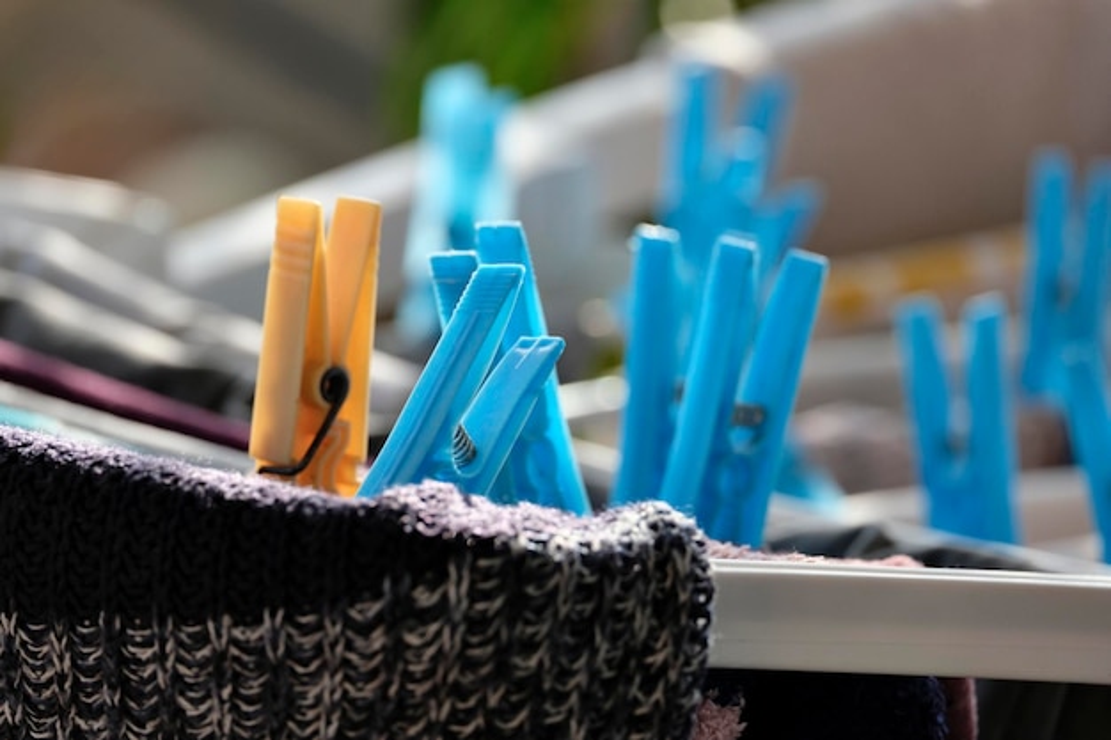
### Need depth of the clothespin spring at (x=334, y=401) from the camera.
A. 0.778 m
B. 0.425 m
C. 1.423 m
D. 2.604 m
B

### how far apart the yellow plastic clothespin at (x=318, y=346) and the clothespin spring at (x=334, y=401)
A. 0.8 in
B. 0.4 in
B

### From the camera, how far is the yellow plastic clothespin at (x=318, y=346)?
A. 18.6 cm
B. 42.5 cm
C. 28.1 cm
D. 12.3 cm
B

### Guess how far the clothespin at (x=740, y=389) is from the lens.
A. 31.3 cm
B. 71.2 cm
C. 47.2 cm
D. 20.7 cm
C

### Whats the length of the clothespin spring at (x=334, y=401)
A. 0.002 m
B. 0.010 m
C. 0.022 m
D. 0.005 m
C

